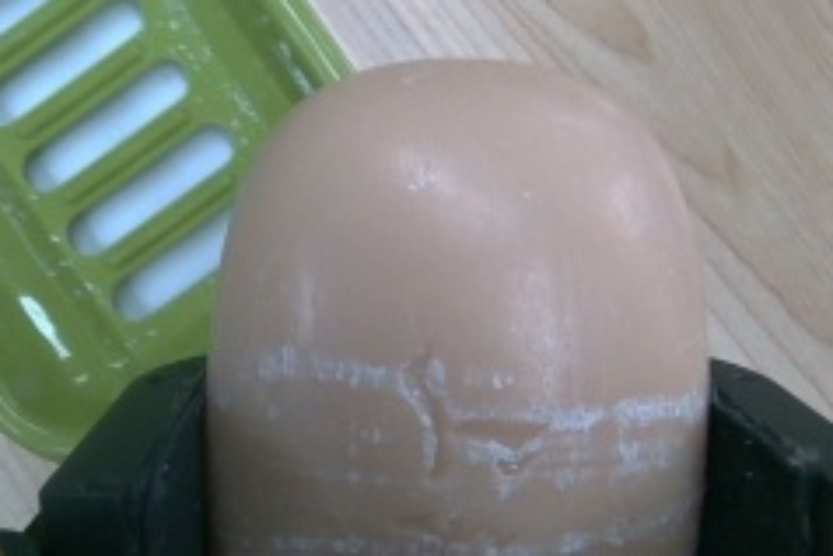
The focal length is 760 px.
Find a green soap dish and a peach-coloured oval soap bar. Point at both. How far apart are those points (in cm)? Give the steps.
Green soap dish: at (33, 110), depth ~ 16.4 cm
Peach-coloured oval soap bar: at (456, 379), depth ~ 7.4 cm
Offset across the image ~ 10.4 cm
Depth offset = 16.4 - 7.4 = 9.0 cm
Distance = sqrt(offset across the image**2 + depth offset**2) = sqrt(10.4**2 + 9.0**2) = 13.8 cm
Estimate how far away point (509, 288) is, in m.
0.074
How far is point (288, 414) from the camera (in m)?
0.078
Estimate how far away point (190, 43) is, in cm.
16.3
